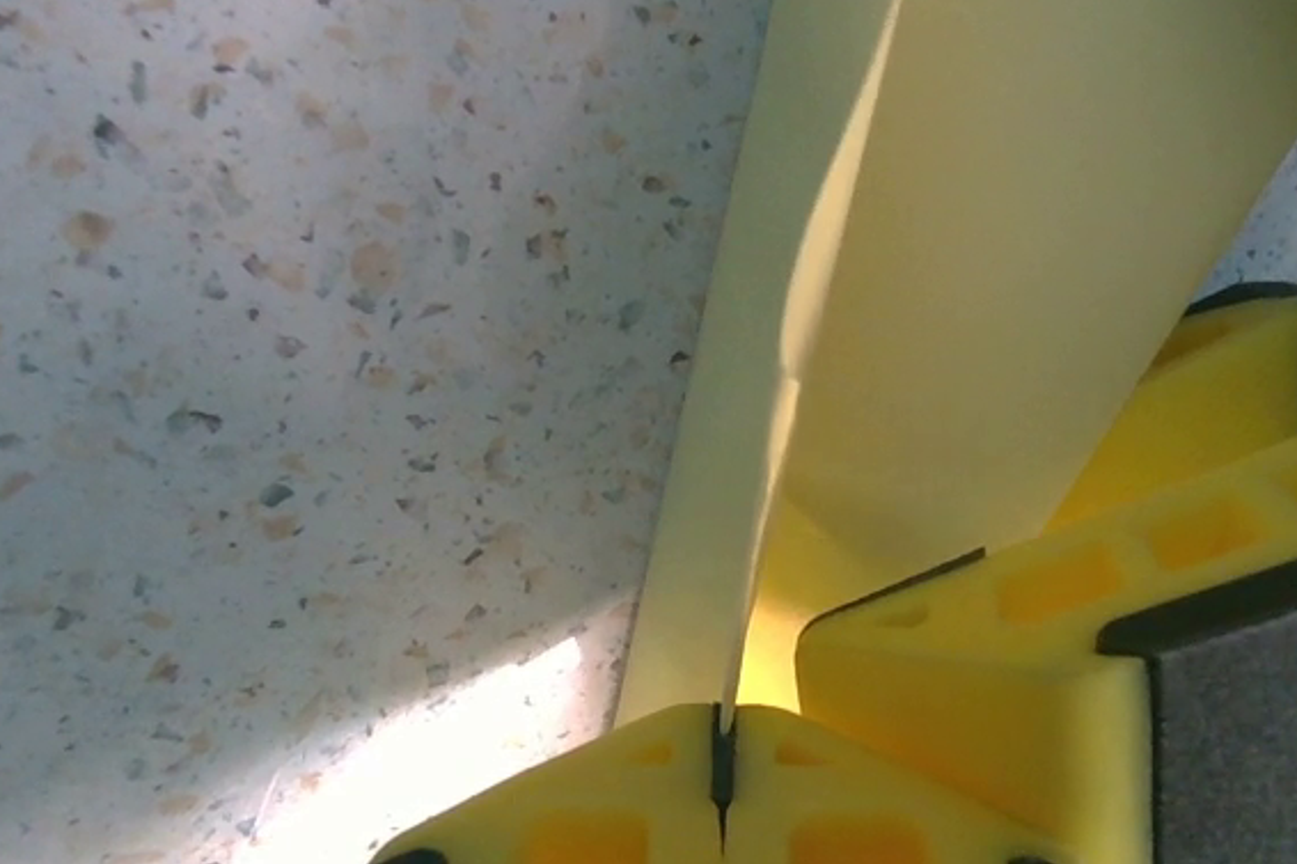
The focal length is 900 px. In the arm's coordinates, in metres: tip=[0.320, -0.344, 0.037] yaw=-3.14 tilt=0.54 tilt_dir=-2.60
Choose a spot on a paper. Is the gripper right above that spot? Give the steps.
Paper: at (1057, 223)
Where the gripper would land: (662, 686)
Error right in the image ≈ 0.055 m
Error up in the image ≈ 0.055 m
Image right, in the arm's axes = (cos(yaw), sin(yaw)) = (cos(-3.14), sin(-3.14)) = (-1.000, -0.002)
Image up, in the arm's axes = (-sin(yaw), cos(yaw)) = (0.002, -1.000)
Move = error right × image right + error up × image up = 0.055 × (-1.000, -0.002) + 0.055 × (0.002, -1.000) = (-0.055, -0.055) m
Target = tip + move = (0.320, -0.344) + (-0.055, -0.055) = (0.265, -0.399) m
Distance to move = √((-0.055)² + (-0.055)²) = 0.078 m
Lined up (within 0.02 m)? 0.078 ≥ 0.02, so no
